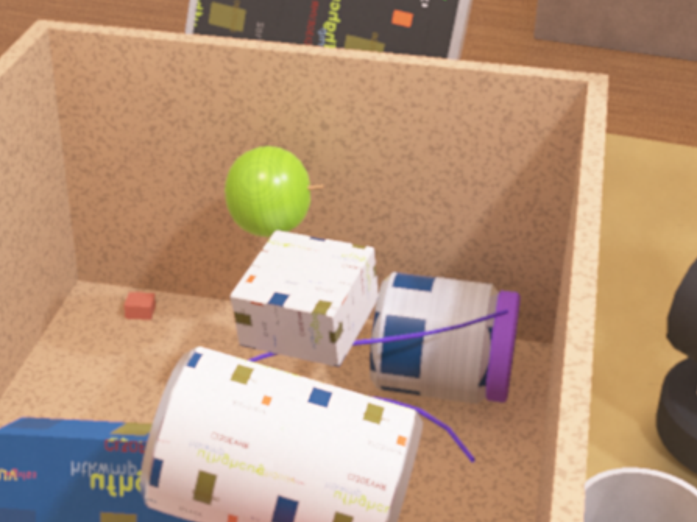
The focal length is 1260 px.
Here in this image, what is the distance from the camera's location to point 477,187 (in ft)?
2.894

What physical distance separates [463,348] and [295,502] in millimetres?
330

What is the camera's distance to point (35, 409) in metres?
0.871

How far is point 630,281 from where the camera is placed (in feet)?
3.345

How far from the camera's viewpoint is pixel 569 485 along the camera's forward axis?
51.2 centimetres

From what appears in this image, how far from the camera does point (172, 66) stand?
34.47 inches

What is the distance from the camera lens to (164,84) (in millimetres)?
885

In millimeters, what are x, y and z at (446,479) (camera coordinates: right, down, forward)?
(64, 142, 823)

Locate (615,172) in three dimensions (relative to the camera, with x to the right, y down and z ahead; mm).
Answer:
(246, -82, 1166)

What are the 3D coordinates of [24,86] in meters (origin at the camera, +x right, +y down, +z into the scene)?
(-0.221, -0.119, 0.851)

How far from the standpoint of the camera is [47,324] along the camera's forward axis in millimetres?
948

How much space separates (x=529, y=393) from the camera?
89.6cm

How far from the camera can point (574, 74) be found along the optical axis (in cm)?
83.1

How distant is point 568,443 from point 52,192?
1.692 feet
